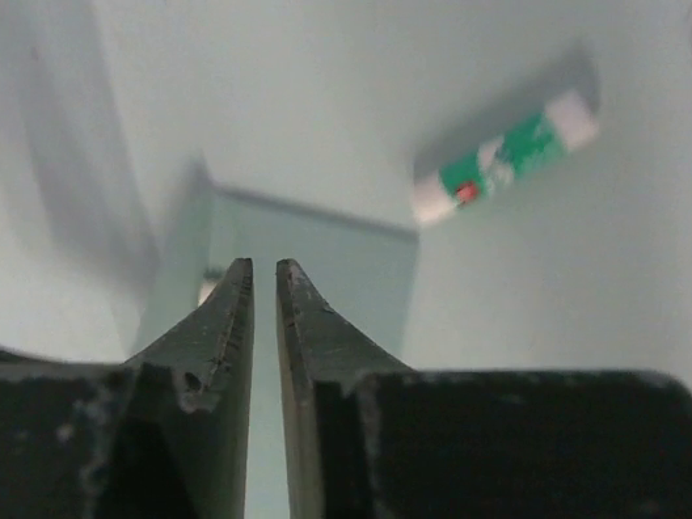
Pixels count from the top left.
Q: At what distance from the camera does the green-and-white glue stick located at x=556, y=131 appear? Use inches. Round it.
A: 9
Q: At what distance from the camera does the green printed label located at x=524, y=148 appear? Use inches. Round it.
A: 9
Q: Before the grasp: does the green-and-white glue stick located at x=556, y=131 fit within a 2 inches grip aperture?
A: yes
Q: For real, which is bigger: the green printed label located at x=524, y=148 or the green-and-white glue stick located at x=556, y=131?
A: green-and-white glue stick
